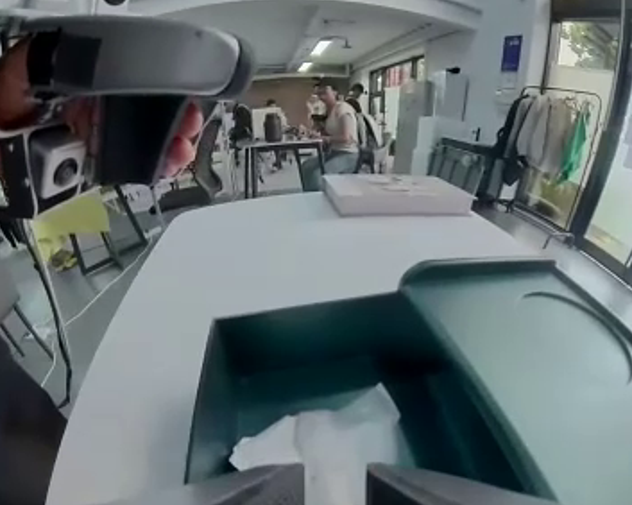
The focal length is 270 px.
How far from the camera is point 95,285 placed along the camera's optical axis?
6.144 ft

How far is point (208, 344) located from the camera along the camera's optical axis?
141 millimetres

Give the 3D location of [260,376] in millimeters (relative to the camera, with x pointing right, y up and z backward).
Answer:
(-43, -91, -184)

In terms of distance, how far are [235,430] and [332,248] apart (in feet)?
0.894

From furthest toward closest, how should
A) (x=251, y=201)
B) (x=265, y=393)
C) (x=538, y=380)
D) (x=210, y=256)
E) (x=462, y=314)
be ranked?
(x=251, y=201) > (x=210, y=256) > (x=265, y=393) > (x=462, y=314) > (x=538, y=380)

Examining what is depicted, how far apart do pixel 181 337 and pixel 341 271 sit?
19.3 cm

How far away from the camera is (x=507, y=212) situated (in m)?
3.120

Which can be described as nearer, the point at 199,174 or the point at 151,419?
the point at 151,419

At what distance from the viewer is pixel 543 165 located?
89.34 inches

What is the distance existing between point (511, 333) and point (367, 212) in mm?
376

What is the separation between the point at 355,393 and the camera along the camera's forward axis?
0.165 m

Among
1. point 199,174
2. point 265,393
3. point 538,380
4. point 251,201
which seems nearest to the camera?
point 538,380

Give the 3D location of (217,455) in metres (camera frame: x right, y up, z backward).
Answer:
(-0.058, -0.108, -0.116)

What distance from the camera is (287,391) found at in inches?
6.74

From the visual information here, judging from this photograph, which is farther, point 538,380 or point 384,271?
point 384,271

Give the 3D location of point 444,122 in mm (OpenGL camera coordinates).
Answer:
(1787, 1951, -3656)

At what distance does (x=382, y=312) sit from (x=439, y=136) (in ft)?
14.280

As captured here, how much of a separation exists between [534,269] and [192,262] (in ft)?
1.281

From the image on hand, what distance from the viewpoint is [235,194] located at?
3.738 meters

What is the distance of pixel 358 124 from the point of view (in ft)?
8.295

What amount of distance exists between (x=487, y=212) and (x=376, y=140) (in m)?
1.713

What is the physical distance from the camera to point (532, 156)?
7.568ft

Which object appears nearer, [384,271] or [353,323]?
[353,323]
